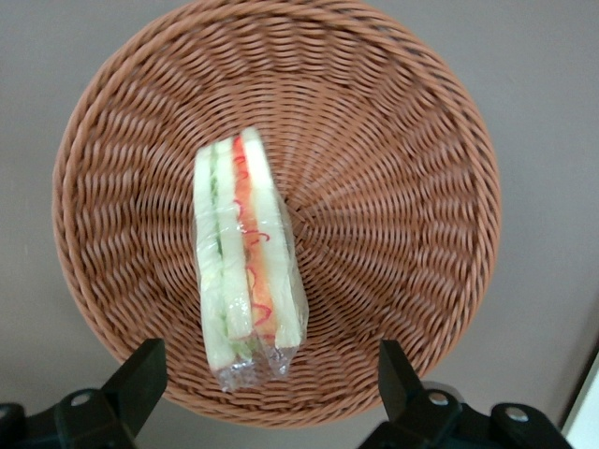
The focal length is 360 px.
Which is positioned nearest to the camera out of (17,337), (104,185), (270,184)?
(270,184)

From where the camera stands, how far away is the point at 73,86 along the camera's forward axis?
10.61 inches

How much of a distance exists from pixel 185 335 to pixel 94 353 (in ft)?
0.306

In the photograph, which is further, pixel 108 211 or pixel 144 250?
pixel 144 250

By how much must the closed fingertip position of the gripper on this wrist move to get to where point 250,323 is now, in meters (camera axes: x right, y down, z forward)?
(-0.013, -0.006, 0.015)

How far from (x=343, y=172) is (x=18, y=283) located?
28.1 cm

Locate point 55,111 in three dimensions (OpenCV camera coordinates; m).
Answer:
(-0.186, -0.089, 0.273)

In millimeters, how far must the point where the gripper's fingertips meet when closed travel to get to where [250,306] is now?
27

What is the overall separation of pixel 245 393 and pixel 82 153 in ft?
0.667

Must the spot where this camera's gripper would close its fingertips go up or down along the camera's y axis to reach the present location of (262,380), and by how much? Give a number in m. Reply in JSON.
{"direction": "down", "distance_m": 0.023}

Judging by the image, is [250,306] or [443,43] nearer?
[250,306]

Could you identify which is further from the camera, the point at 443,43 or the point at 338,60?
the point at 443,43

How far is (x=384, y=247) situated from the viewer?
10.99 inches

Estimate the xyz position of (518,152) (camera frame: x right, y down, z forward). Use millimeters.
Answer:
(170, -61, 282)

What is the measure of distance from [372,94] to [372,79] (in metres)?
0.015

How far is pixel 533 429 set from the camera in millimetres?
90

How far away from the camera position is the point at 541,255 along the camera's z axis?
29.9 cm

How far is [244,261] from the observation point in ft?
0.640

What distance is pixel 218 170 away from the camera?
231 mm

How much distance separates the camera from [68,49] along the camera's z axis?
0.867ft

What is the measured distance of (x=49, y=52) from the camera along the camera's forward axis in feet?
0.868

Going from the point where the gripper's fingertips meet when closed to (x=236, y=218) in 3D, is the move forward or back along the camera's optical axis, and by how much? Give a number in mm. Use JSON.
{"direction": "forward", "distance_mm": 46}

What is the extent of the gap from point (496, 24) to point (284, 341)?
0.268 metres

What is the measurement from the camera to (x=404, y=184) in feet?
0.894

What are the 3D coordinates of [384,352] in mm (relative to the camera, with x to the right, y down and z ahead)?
(31, 46, 136)

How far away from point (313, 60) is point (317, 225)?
11.6 cm

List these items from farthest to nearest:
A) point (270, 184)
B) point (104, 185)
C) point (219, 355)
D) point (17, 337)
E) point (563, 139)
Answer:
1. point (17, 337)
2. point (563, 139)
3. point (104, 185)
4. point (270, 184)
5. point (219, 355)
